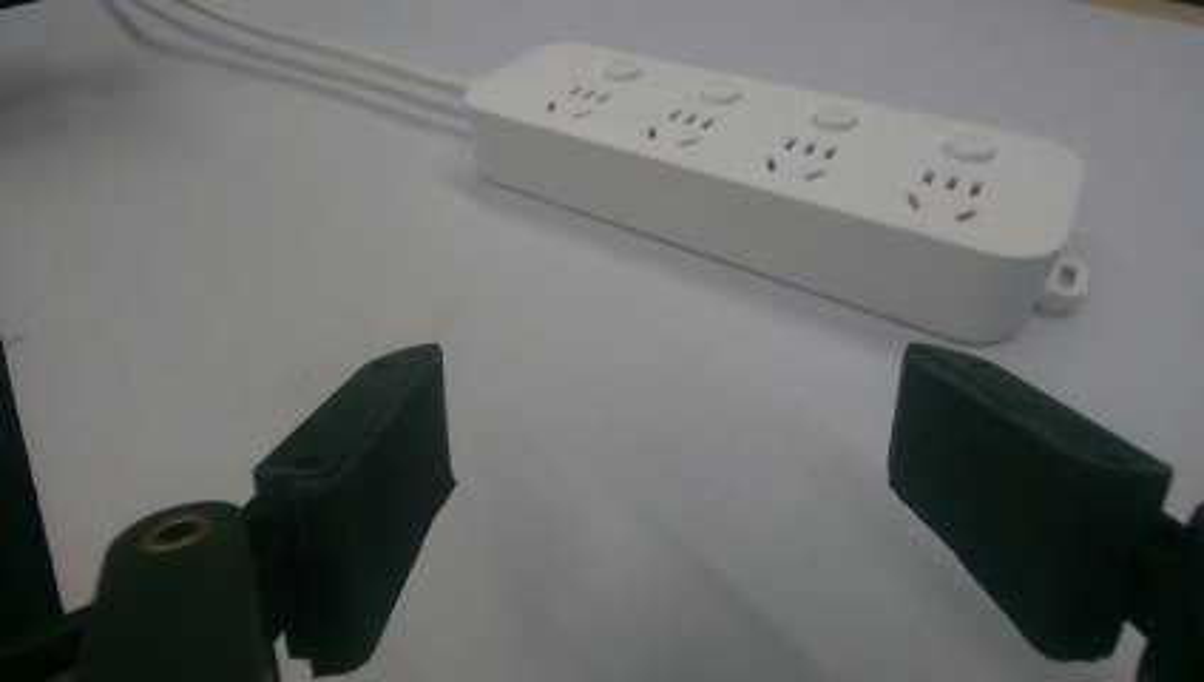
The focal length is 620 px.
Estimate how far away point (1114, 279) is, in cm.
18.9
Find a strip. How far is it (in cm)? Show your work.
Position in the image: (773, 177)
Endpoints: (472, 132), (1062, 252)
Size in pixels = √((1062 - 472)² + (252 - 132)²) = 602 px
True size ≈ 18.8 cm
Distance = focal length × true size / size in pixels = 620 × 18.8 / 602 = 19.4 cm
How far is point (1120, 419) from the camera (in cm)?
15.4
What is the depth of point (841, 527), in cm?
13.8
